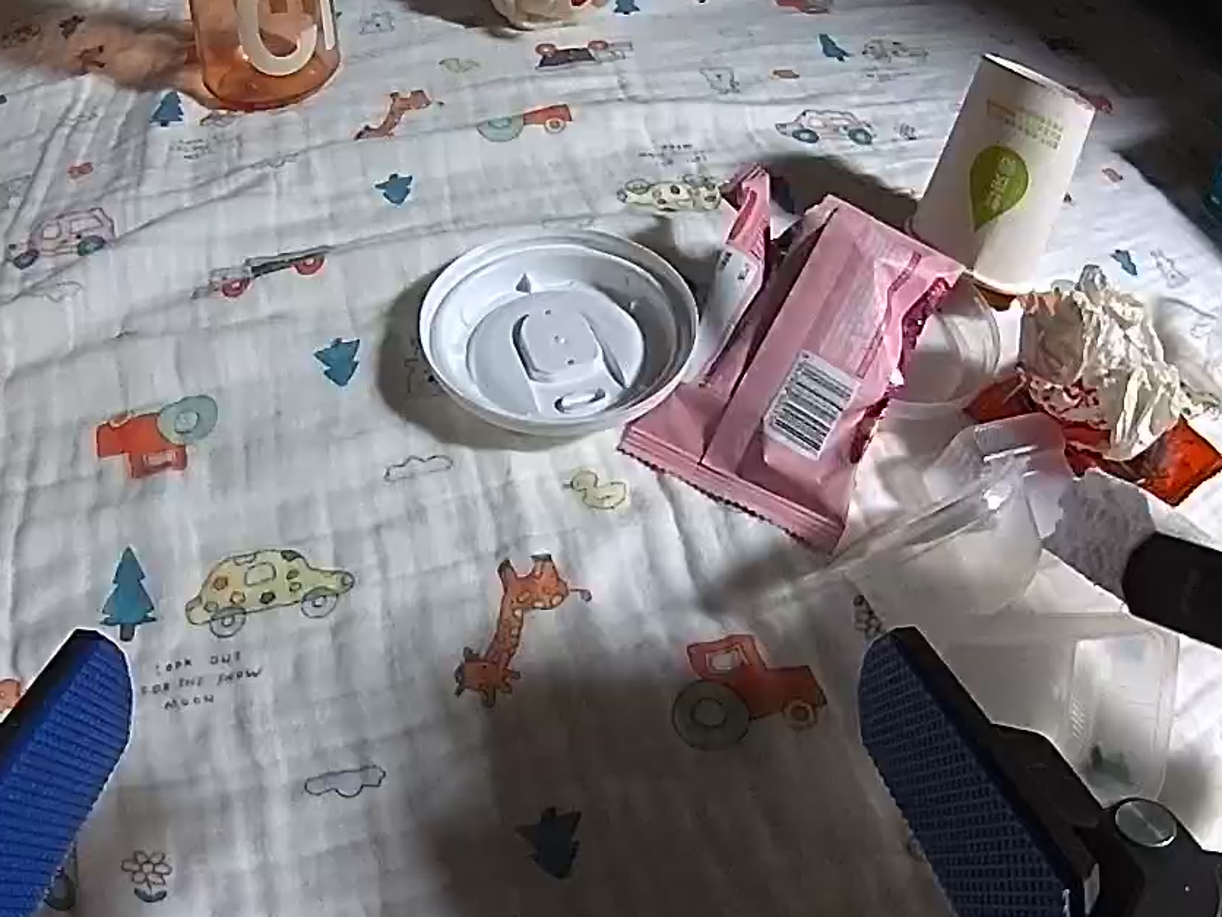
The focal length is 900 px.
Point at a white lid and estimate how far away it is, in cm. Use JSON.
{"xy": [541, 331], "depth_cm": 32.4}
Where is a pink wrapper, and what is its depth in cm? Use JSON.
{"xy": [768, 429], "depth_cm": 28.1}
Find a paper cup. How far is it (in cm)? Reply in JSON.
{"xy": [996, 192], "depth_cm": 30.5}
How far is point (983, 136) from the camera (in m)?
0.306
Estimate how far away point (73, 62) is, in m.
0.472
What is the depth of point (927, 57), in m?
0.487
